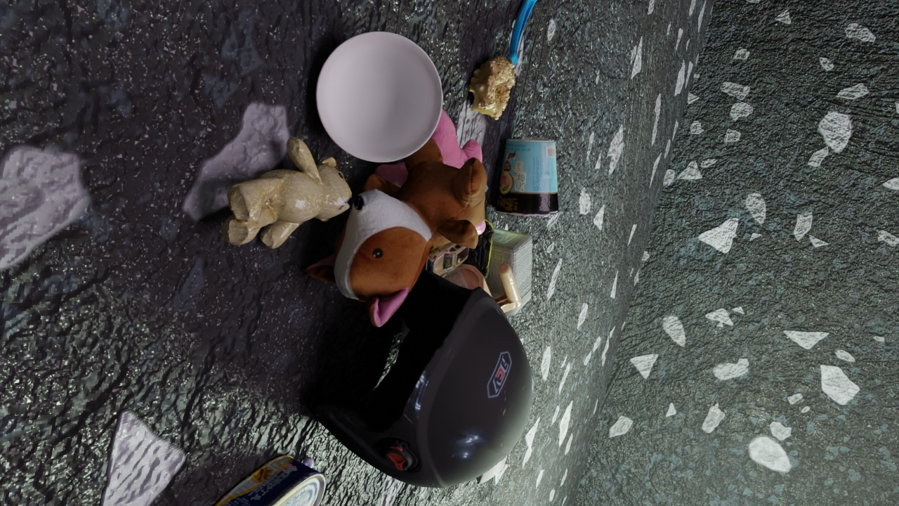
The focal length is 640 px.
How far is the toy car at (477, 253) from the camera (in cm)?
99.7
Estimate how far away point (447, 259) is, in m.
0.90
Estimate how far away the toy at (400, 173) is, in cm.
78.2
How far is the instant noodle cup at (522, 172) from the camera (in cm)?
104.8
